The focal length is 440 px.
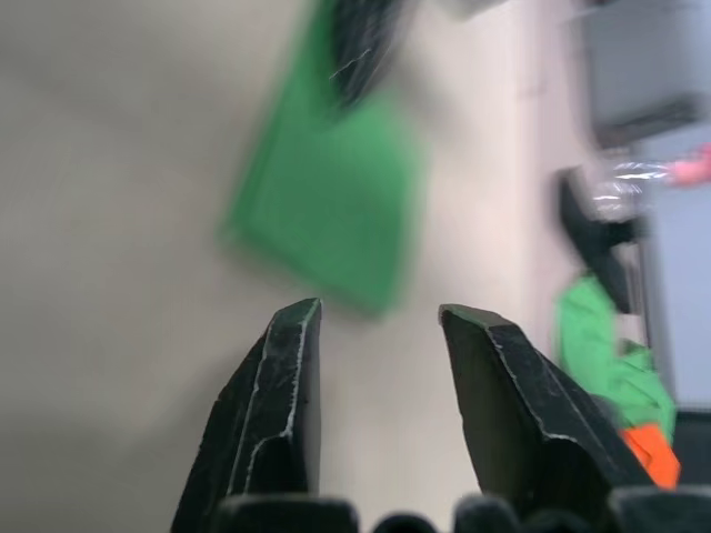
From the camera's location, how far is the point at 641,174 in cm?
42.2

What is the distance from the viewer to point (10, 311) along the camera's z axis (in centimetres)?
8.3

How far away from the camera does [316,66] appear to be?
15.7cm

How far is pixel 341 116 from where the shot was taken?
16.1 cm

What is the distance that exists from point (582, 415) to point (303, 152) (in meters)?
0.11

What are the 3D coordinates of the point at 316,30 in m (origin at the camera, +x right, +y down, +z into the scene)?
(-0.015, -0.086, 0.160)

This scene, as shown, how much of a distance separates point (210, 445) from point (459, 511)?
34 mm

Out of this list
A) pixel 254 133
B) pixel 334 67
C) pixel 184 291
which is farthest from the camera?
pixel 334 67

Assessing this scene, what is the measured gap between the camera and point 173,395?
10.5 centimetres

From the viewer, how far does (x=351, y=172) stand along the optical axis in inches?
6.26

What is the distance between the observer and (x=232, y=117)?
0.13 meters

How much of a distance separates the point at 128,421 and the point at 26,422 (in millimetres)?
19

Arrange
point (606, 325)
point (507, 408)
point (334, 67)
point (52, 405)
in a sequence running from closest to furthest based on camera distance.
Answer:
1. point (507, 408)
2. point (52, 405)
3. point (334, 67)
4. point (606, 325)

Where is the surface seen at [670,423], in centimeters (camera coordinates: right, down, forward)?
(27.7, 14.1, 37.6)

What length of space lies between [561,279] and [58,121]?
34.2 centimetres

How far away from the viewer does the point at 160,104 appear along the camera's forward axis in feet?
0.37

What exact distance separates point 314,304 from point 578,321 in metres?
0.28

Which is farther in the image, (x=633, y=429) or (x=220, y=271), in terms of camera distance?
(x=633, y=429)

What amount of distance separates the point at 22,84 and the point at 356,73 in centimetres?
10.5

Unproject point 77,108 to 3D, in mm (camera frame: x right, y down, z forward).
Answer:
(-63, -35, 97)

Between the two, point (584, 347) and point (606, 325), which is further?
point (606, 325)

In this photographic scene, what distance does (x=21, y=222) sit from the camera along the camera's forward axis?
0.284 ft

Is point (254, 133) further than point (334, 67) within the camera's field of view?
No
